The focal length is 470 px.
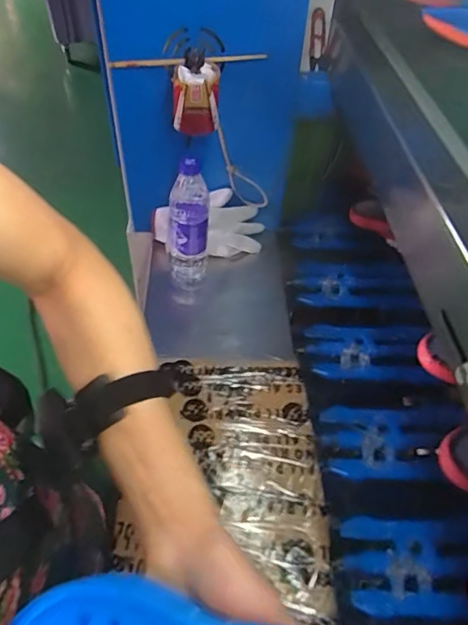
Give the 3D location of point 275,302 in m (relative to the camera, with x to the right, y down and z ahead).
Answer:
(0.070, -0.022, 0.835)

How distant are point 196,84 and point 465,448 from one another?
1.753 feet

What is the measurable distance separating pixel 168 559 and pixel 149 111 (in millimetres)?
608

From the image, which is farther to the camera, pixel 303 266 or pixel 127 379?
pixel 303 266

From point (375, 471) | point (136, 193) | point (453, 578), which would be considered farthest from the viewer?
point (136, 193)

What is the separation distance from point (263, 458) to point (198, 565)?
1.072 ft

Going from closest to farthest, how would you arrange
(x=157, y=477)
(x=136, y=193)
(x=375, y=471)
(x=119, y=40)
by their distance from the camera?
(x=157, y=477) → (x=375, y=471) → (x=136, y=193) → (x=119, y=40)

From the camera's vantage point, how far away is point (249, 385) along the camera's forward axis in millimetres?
703

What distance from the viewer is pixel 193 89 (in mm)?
592

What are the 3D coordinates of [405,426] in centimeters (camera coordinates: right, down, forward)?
(23.4, 15.0, 71.9)

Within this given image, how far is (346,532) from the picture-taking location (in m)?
0.626

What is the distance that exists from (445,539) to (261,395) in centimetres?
26.0

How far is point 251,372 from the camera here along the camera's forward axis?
71.3 centimetres

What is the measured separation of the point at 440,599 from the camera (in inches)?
23.92

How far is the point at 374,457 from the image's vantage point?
2.277 ft

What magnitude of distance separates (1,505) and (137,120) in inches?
22.74

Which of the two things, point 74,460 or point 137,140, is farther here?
point 137,140

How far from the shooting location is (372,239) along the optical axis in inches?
35.56

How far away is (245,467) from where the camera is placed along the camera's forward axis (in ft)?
2.094

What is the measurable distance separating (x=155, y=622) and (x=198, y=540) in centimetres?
4.8

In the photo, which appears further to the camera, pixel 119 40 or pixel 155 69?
pixel 119 40

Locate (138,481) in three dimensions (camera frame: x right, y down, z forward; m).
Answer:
(-0.067, 0.112, 0.344)

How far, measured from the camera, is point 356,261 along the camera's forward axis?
35.63 inches
